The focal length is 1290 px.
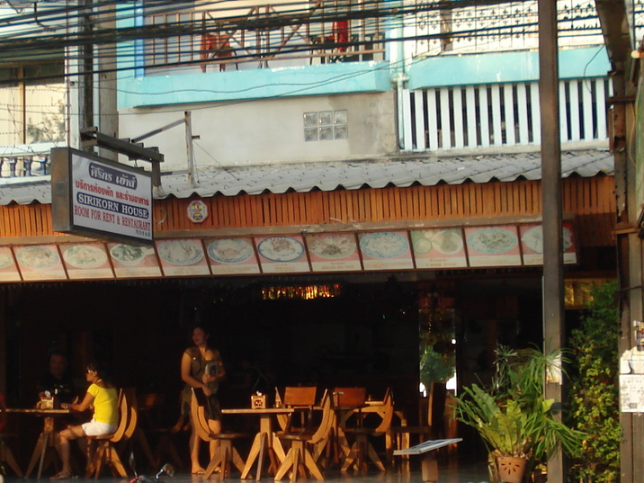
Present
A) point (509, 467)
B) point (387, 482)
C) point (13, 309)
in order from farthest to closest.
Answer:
point (13, 309)
point (387, 482)
point (509, 467)

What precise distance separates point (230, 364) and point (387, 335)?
239 cm

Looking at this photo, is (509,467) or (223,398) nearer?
(509,467)

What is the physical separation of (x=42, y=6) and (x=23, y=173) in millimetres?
2378

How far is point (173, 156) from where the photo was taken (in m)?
17.8

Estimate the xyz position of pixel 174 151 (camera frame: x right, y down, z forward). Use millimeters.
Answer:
(-2039, -1244, 17805)

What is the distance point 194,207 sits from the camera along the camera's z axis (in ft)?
41.8

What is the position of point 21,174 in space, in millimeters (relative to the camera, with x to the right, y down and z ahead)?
(-4152, -932, 17613)

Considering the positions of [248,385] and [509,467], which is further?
[248,385]

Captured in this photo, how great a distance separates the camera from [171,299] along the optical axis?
1888cm

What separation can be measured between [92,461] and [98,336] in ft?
11.7

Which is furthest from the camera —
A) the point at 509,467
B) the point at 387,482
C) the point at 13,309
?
the point at 13,309

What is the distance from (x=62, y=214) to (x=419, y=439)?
7015 mm

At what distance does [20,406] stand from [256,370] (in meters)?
3.40

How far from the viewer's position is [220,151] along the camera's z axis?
17456 millimetres

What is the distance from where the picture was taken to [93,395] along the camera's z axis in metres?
14.1

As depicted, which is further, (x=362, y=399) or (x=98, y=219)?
(x=362, y=399)

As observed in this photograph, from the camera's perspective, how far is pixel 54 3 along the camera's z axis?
703 inches

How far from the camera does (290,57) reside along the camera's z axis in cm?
1790

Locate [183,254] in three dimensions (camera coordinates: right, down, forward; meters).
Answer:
(-1.40, 0.14, 12.98)

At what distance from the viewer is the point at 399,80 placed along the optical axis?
55.5ft

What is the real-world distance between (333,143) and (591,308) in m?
5.88

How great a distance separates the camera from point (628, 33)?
10.3m
